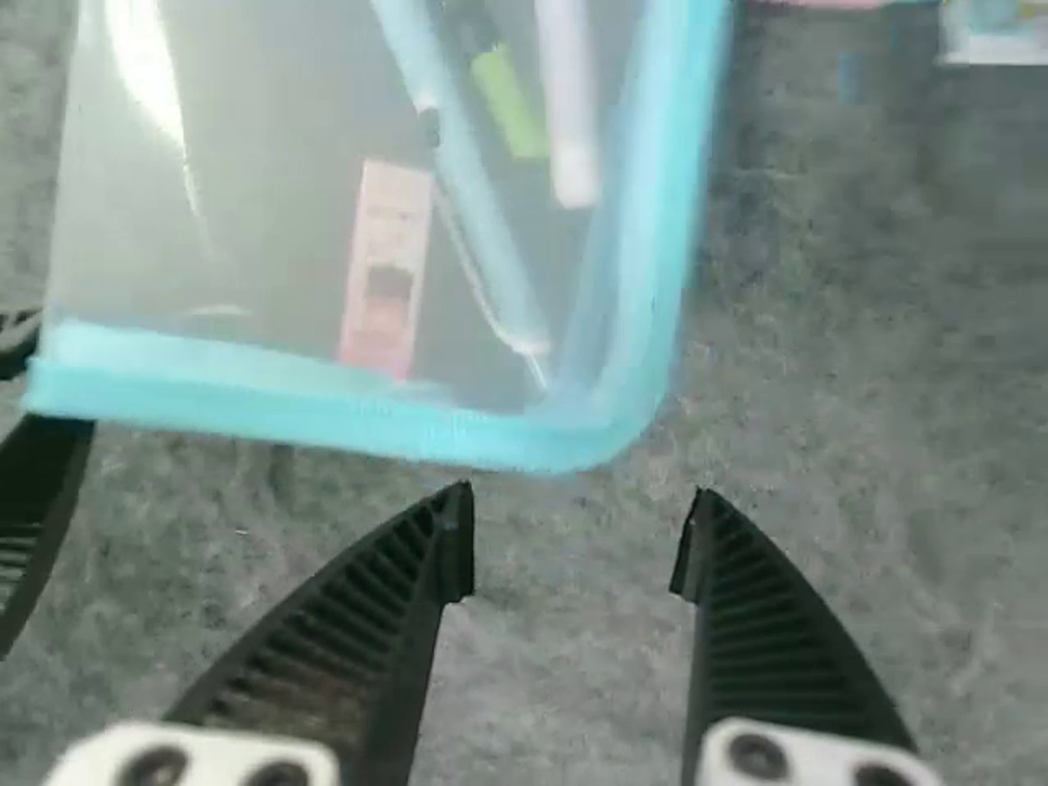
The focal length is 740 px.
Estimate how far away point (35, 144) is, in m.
0.20
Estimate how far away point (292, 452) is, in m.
0.22
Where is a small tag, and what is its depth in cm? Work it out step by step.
Location: (395, 203)
Opposite edges: (373, 368), (400, 167)
Span in the image = √((400 - 373)² + (368 - 167)²) = 203 px
Physical span ≈ 5.8 cm
Distance from the camera = focal length × physical span / span in the image = 740 × 5.8 / 203 = 21.1 cm
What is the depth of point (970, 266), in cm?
20.9
